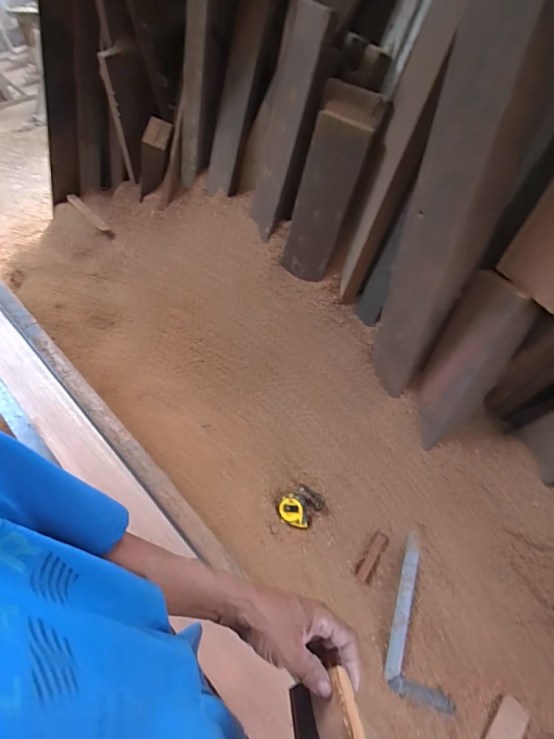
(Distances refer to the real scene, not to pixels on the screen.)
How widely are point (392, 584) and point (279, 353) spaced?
0.584 metres

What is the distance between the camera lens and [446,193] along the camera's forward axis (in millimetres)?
670

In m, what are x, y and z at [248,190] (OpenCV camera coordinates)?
(-0.081, -0.509, 1.119)

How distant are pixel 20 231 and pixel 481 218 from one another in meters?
2.354

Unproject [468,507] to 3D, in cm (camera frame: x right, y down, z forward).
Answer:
(39.3, 28.3, 80.6)

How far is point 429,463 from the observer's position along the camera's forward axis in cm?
84.5

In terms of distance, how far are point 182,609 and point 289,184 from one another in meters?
0.951

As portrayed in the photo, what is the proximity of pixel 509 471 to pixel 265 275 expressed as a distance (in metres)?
0.721

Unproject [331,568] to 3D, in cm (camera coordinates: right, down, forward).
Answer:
(12.1, 44.2, 87.0)

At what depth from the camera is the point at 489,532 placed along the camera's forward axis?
787 millimetres

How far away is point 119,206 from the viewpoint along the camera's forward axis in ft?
4.929

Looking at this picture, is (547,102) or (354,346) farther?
(354,346)

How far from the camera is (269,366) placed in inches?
40.55

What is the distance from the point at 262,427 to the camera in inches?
39.91

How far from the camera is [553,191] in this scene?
24.20 inches

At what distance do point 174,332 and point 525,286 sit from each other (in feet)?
2.980

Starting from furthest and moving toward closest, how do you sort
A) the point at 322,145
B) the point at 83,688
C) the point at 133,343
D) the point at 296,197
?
the point at 133,343 > the point at 296,197 > the point at 322,145 > the point at 83,688

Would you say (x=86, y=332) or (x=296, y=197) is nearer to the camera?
(x=296, y=197)

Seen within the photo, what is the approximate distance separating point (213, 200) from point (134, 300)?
42.1cm

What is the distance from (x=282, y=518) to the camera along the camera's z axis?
0.918 meters

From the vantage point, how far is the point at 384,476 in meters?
0.884

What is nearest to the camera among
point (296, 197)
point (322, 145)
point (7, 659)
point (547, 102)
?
point (7, 659)

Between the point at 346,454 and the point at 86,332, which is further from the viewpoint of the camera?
the point at 86,332
